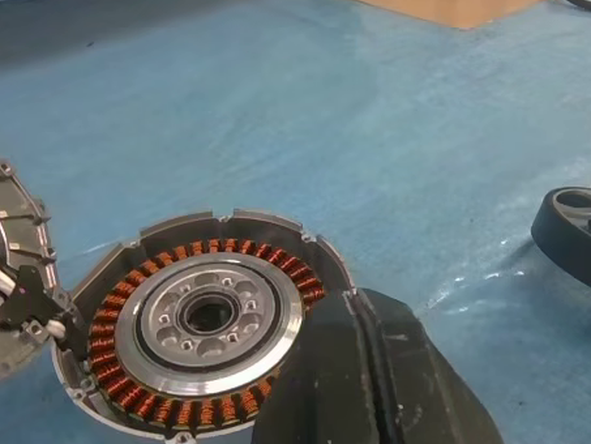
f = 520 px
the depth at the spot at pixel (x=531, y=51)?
I'd estimate 38.3 centimeters.
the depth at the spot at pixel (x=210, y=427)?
I'd estimate 13.6 centimeters.
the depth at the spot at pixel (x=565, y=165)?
I'd estimate 26.9 centimeters.
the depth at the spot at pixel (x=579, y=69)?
I'd estimate 35.4 centimeters.
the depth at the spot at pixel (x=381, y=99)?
I'd estimate 33.9 centimeters.
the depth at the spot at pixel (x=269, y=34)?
I'd estimate 44.6 centimeters.
